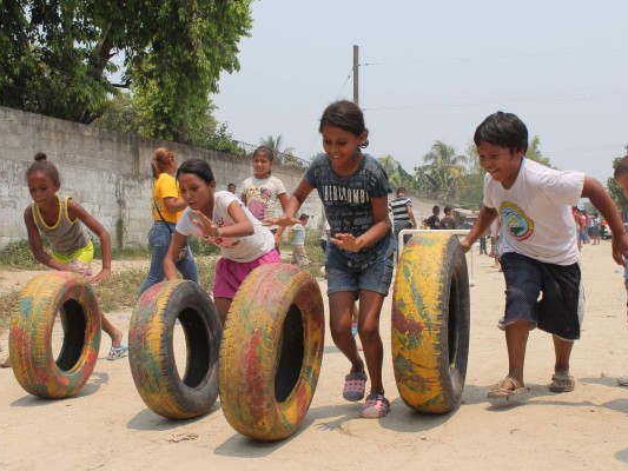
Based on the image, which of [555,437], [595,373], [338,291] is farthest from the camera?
[595,373]

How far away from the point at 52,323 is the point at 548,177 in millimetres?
3402

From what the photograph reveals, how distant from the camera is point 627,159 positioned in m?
5.11

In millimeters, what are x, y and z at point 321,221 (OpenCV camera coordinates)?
(278, -531, 28686)

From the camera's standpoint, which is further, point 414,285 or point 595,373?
point 595,373

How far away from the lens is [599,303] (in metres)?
9.87

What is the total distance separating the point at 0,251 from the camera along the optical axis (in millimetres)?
13023

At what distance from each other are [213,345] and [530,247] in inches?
86.4

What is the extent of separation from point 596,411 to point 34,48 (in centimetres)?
1477

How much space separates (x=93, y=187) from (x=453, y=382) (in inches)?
516

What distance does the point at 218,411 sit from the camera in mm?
4677

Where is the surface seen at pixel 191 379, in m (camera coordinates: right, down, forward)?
(-0.83, 0.98, 4.97)

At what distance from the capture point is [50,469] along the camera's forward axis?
363 cm

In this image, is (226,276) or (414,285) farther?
(226,276)

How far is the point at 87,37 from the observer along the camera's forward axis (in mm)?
16572

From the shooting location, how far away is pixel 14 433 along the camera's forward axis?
14.1 feet

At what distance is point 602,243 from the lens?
1659 inches

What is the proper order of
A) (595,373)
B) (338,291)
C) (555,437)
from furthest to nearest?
1. (595,373)
2. (338,291)
3. (555,437)

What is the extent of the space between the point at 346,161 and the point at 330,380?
175 cm

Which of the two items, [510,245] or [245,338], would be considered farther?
[510,245]

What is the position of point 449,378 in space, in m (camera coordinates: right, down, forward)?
(0.75, 0.79, 4.02)

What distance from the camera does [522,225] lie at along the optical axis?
15.0ft

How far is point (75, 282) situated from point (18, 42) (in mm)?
11210
